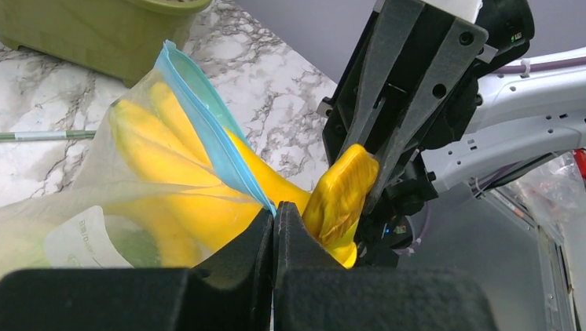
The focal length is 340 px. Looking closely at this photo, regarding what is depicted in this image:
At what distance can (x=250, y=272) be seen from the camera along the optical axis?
0.075 meters

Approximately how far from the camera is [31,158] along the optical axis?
1.255 ft

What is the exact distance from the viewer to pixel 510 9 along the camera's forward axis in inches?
9.70

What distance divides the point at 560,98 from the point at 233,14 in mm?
589

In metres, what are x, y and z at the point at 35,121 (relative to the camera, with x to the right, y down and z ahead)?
(-0.308, -0.052, 0.405)

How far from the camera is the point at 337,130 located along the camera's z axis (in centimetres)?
23.2

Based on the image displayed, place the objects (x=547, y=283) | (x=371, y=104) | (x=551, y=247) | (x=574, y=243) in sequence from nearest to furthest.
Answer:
(x=371, y=104) < (x=547, y=283) < (x=551, y=247) < (x=574, y=243)

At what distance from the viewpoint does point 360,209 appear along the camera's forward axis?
16.9 cm

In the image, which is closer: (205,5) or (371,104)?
(371,104)

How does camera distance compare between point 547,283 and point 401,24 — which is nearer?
point 401,24

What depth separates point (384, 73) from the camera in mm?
194

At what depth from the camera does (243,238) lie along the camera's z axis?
101 millimetres

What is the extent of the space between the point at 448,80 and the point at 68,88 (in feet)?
1.522

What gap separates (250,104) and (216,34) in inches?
6.56

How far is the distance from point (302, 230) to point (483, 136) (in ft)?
1.371

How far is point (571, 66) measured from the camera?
346 millimetres

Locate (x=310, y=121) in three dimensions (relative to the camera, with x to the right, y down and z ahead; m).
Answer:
(0.034, -0.085, 0.650)
